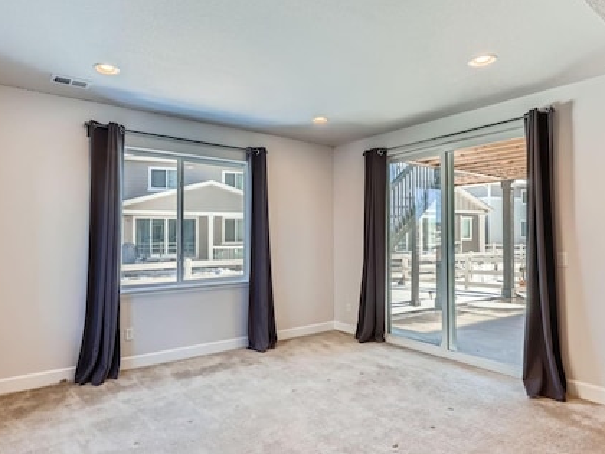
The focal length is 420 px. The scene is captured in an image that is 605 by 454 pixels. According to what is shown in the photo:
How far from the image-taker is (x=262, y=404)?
3182 millimetres

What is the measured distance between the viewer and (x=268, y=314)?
476 centimetres

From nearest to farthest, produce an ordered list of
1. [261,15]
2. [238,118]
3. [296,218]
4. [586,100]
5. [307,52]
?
[261,15], [307,52], [586,100], [238,118], [296,218]

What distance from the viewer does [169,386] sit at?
137 inches

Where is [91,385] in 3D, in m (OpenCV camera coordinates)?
(-1.81, 1.35, 3.45)

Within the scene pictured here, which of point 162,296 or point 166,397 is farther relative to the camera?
point 162,296

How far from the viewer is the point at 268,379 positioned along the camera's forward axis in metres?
3.72

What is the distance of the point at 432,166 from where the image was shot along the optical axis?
15.6 ft

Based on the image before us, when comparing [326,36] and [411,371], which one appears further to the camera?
[411,371]

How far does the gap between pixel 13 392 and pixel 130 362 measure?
966mm

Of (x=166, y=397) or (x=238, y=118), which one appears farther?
(x=238, y=118)

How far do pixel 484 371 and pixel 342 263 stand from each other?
214cm

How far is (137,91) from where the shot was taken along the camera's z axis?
3493 mm

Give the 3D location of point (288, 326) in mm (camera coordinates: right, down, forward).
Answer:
(-188, 1238, 5247)

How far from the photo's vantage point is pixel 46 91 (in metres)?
3.46

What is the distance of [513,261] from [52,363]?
4.24 m

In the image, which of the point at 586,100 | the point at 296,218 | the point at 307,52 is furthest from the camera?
the point at 296,218

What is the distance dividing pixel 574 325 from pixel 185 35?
3630 mm

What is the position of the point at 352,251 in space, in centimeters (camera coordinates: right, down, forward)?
(62, 32, 551)

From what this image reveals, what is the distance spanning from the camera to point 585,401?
345 centimetres

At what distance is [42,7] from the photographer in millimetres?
2176

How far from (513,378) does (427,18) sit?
10.3 feet

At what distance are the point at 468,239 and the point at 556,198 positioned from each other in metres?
0.93
